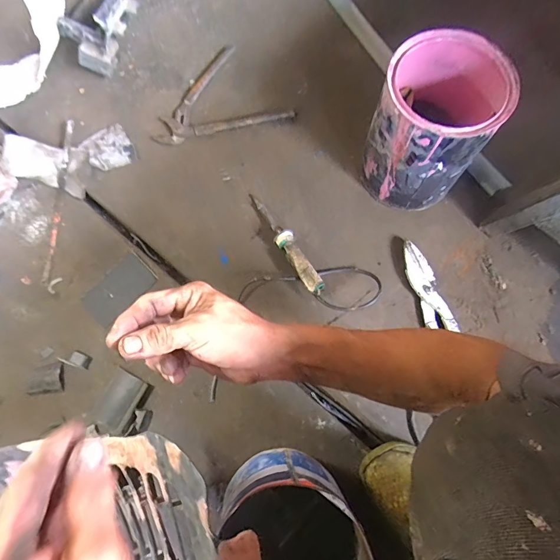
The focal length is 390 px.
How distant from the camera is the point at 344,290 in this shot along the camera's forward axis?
0.624m

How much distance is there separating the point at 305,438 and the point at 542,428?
414 mm

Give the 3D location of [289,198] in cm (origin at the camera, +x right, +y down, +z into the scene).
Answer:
(1.7, -13.8, 65.7)

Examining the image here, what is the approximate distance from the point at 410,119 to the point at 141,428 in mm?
554

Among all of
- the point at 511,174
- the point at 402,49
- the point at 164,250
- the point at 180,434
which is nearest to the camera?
the point at 402,49

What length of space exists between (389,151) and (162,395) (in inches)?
19.14

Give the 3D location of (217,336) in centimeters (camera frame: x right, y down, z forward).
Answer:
(-4.8, 4.3, 29.6)

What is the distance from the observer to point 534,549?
15.2cm

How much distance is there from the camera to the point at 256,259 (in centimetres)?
63.8

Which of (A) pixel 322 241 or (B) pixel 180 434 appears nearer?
(B) pixel 180 434

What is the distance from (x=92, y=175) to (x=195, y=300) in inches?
19.43

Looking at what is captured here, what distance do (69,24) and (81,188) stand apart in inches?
11.17

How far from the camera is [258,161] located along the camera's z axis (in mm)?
672

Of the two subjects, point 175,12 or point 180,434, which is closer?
point 180,434

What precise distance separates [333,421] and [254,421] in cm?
11.6

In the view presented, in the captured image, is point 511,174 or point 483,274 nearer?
point 483,274

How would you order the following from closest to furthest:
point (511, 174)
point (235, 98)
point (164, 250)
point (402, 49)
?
point (402, 49), point (164, 250), point (235, 98), point (511, 174)

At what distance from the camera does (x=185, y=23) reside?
766 mm

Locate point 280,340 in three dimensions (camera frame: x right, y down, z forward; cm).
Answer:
(0.1, 4.9, 31.2)

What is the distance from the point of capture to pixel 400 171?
1.848 feet

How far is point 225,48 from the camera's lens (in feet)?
2.447

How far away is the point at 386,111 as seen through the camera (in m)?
0.506

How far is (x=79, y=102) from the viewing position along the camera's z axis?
2.369 feet
